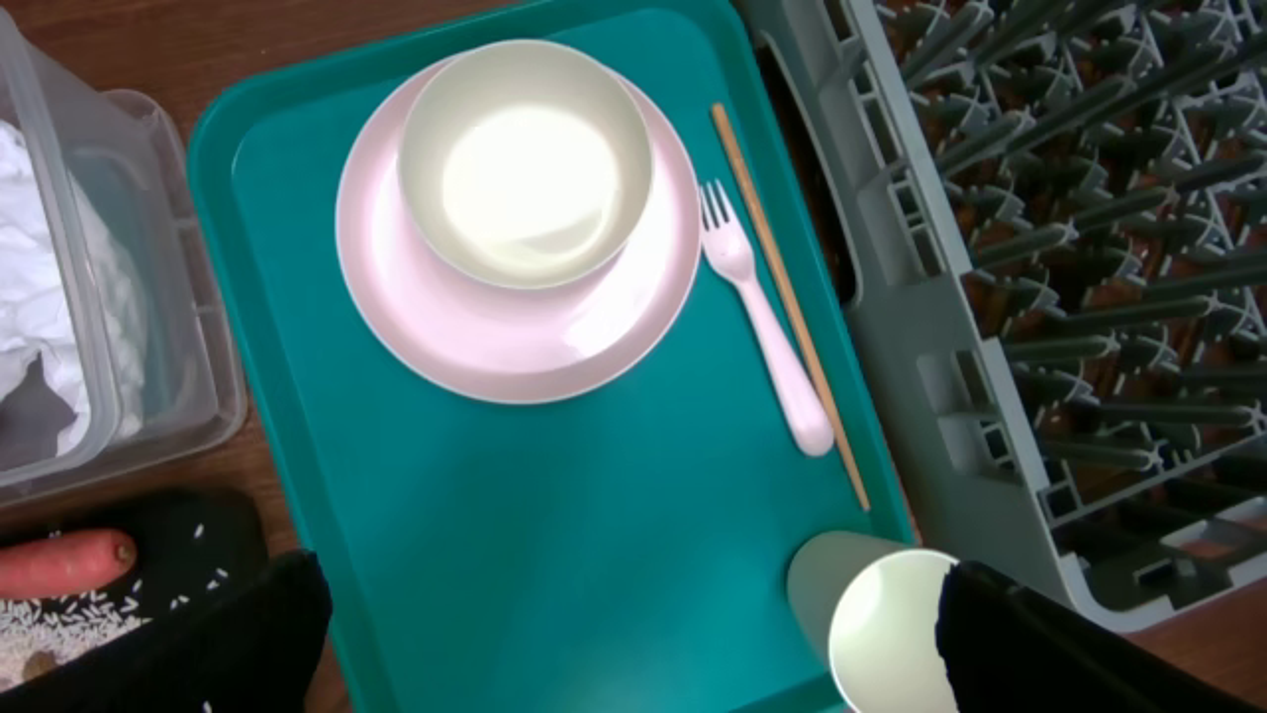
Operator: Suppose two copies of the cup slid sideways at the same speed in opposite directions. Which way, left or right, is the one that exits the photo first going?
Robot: Right.
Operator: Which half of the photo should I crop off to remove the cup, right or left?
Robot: Right.
